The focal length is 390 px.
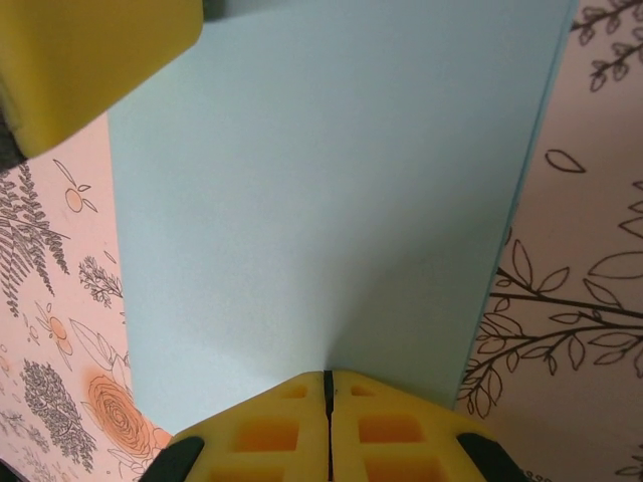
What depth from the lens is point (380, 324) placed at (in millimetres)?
83

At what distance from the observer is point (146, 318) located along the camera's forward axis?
0.408ft

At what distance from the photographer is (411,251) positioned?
0.07m

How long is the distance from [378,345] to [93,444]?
16.8cm

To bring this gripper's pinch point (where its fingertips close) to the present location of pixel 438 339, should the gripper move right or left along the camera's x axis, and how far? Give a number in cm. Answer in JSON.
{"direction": "right", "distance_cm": 2.1}

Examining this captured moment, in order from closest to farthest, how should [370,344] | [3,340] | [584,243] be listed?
[584,243], [370,344], [3,340]

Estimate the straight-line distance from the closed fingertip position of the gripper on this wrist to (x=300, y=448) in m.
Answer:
0.03

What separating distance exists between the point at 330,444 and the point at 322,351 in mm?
32

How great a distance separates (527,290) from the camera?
0.215 feet

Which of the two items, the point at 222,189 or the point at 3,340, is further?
the point at 3,340

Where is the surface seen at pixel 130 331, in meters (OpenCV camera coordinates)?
(-0.066, 0.031, 0.132)

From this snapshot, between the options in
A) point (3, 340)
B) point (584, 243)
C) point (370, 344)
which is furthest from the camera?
point (3, 340)

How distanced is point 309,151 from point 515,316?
48 mm

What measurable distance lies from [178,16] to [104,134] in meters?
0.06

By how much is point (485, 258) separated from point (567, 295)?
1.4cm

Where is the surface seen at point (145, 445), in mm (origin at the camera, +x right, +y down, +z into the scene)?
(-71, 81, 154)

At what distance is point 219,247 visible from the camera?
98 millimetres

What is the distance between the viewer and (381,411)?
0.232ft

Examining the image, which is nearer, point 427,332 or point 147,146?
point 427,332

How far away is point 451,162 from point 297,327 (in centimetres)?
5.2

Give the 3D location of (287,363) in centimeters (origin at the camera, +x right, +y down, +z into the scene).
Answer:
(-0.9, 3.1, 10.0)

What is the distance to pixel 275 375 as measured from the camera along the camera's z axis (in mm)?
103

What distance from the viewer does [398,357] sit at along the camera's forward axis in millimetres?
83

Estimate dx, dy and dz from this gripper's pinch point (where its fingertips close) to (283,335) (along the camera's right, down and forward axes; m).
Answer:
(-0.011, -0.012, 0.004)

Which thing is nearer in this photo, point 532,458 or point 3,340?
point 532,458

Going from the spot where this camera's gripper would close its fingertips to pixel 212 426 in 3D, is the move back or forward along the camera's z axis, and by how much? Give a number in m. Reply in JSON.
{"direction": "back", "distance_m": 0.027}

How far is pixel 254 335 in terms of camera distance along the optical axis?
102mm
